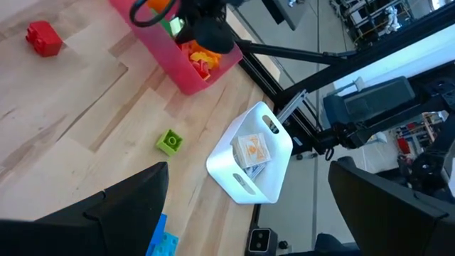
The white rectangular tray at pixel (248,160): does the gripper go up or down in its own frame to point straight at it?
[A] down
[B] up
[A] down
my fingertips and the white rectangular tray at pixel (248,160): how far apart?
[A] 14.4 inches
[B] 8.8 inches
[A] 14.4 inches
